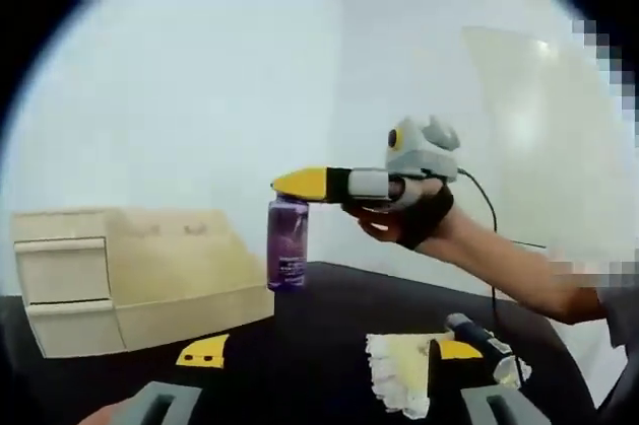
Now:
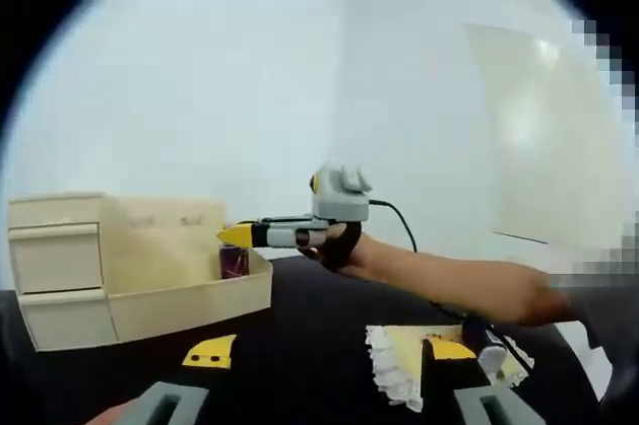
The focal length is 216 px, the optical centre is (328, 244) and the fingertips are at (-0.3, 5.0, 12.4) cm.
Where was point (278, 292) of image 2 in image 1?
[280, 302]
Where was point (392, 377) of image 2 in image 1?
[390, 386]
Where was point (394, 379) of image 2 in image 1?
[391, 388]
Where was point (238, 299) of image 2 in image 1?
[241, 308]
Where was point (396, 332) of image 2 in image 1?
[395, 340]
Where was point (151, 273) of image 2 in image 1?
[156, 283]
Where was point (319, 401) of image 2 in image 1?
[318, 407]
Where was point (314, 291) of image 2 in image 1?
[316, 300]
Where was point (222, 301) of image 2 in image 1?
[226, 310]
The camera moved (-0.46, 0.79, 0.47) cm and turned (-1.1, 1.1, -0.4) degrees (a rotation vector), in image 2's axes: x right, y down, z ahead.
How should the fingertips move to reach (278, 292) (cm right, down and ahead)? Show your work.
Match in image 1: (280, 302)
Lens distortion: small
Without the rotation = (280, 302) rotated by (1.1, -1.1, 0.4) degrees = (275, 297)
Disparity in y = 297 - 292 = 5 px, too small to triangulate
Depth ≈ 34.8 cm
Right of the camera ≈ -8.3 cm
Down from the camera ≈ 8.1 cm
From the fingertips = (right, down, depth) - fingertips = (-8.3, 8.1, 34.8) - (-0.3, 5.0, 12.4) = (-8.0, 3.1, 22.4) cm
Between the fingers? no
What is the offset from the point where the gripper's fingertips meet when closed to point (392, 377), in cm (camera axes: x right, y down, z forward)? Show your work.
Match in image 1: (390, 386)
Lens distortion: too large to triangulate
Depth ≈ 15.0 cm
Right of the camera ≈ 5.4 cm
Down from the camera ≈ 11.2 cm
From the fingertips = (right, down, depth) - fingertips = (5.4, 11.2, 15.0) - (-0.3, 5.0, 12.4) = (5.7, 6.2, 2.6) cm
Between the fingers? no
